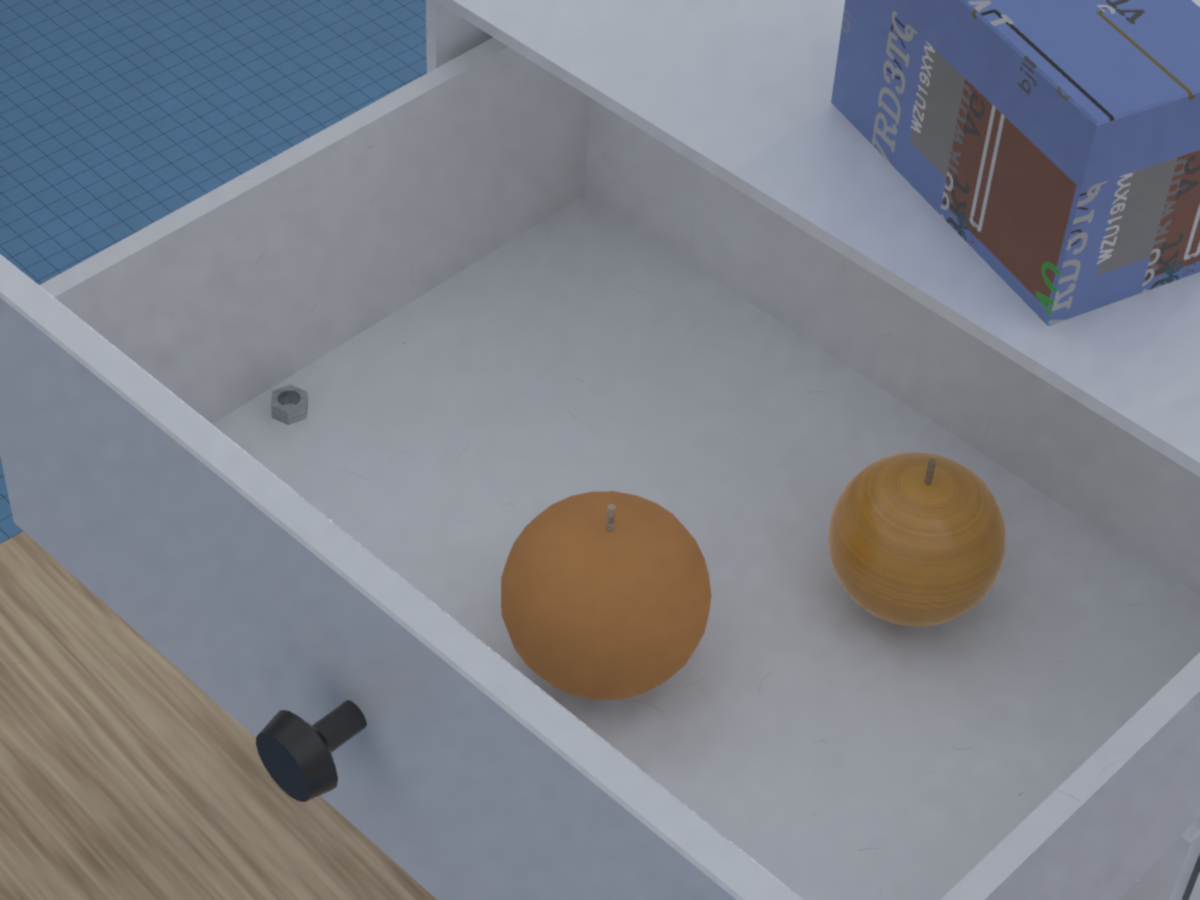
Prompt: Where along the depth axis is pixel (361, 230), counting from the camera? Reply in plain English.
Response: Looking through the camera, pixel (361, 230) is about 847 mm away.

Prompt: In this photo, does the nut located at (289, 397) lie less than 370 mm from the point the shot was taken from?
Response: no

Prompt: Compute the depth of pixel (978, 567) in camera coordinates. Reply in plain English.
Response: The depth of pixel (978, 567) is 757 mm.

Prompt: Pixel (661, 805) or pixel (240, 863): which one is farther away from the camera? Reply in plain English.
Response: Ranking pixel (661, 805) and pixel (240, 863) by depth, the farther comes out as pixel (240, 863).

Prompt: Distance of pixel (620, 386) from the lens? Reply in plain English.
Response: The camera sees pixel (620, 386) at a depth of 866 mm.

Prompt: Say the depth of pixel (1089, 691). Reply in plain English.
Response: Looking through the camera, pixel (1089, 691) is about 771 mm away.

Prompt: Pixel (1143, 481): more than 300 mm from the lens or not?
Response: yes

